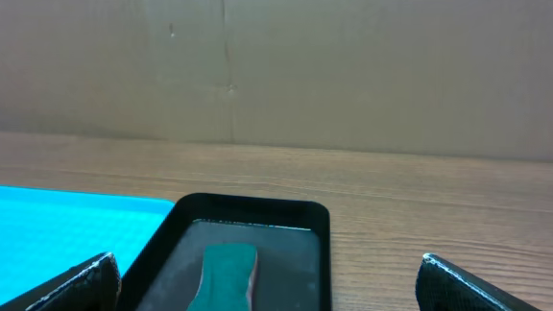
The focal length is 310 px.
Tell me the distance between the camera and the surface at x=292, y=187.
Answer:
49.5 centimetres
Need depth of the surface at x=194, y=208 from the camera.
Answer:
39.9 centimetres
The surface at x=530, y=127: less than 39 centimetres from camera? Write 1 for yes and 0 for no.
Answer:
0
